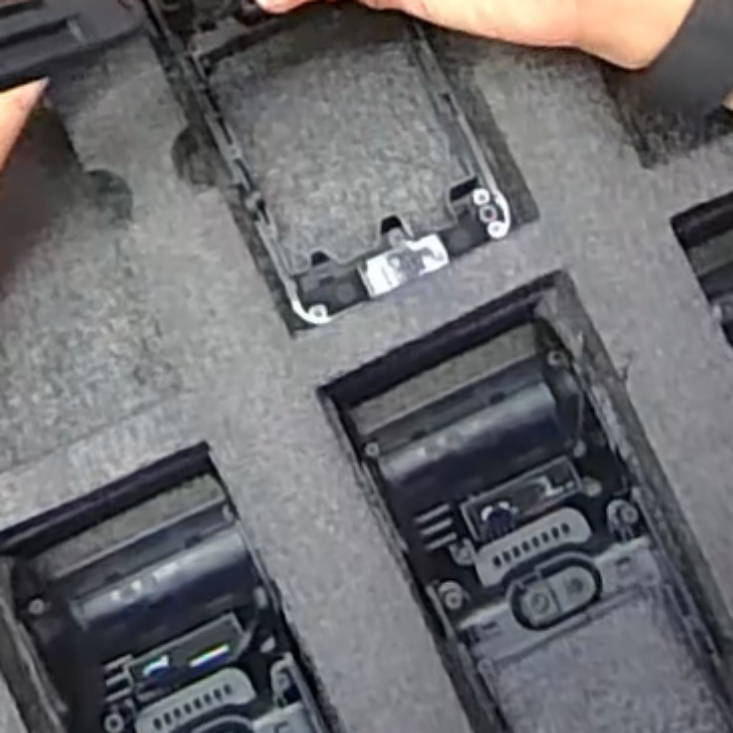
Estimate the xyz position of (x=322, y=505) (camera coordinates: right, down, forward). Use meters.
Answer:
(-0.013, 0.040, 0.349)

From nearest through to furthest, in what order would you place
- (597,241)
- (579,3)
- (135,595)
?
(579,3)
(597,241)
(135,595)

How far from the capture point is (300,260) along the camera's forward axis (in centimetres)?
37.5

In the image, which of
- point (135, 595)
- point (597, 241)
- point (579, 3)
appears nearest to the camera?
point (579, 3)

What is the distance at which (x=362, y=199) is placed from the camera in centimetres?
37.9

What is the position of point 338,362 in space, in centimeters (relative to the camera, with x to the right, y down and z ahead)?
(-0.8, -0.1, 35.3)

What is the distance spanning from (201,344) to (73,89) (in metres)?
0.083

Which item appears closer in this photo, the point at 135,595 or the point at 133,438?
the point at 133,438

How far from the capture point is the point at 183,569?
16.31 inches

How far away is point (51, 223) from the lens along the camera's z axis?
14.85 inches

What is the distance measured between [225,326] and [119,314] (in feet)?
0.139

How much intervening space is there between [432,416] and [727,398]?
0.108 metres

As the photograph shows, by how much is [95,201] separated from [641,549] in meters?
0.200

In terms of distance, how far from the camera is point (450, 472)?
16.28 inches

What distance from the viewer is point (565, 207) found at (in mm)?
355

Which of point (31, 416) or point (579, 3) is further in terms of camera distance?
point (31, 416)

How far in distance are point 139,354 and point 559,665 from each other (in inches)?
6.35

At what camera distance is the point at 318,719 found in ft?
1.181

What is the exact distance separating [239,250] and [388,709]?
0.140 metres

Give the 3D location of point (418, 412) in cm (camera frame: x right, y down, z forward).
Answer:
(1.8, 1.6, 41.9)

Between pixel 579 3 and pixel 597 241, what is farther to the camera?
pixel 597 241

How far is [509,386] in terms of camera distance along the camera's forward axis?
1.374ft

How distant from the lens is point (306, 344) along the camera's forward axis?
353 mm
